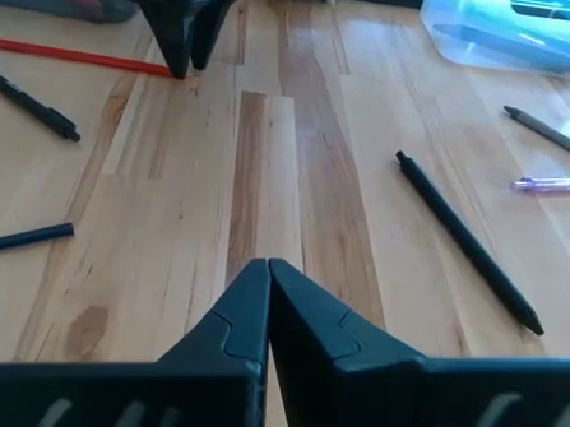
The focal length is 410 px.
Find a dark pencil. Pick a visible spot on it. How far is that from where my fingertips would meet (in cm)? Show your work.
Where the fingertips would meet: pixel (272, 274), depth ≈ 10.9 cm
Dark pencil: pixel (497, 281), depth ≈ 24.2 cm
Forward = object depth − fingertip depth = 24.2 − 10.9 = 13.3 cm
Right of the fingertips ≈ 14.7 cm
Down from the fingertips ≈ 2.7 cm
Distance = √(forward² + right² + down²) = √(13.3² + 14.7² + 2.7²) = 20.0 cm
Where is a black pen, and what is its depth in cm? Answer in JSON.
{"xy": [50, 116], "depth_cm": 28.9}
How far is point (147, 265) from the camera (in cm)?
22.9
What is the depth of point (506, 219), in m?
0.283
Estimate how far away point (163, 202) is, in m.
0.260
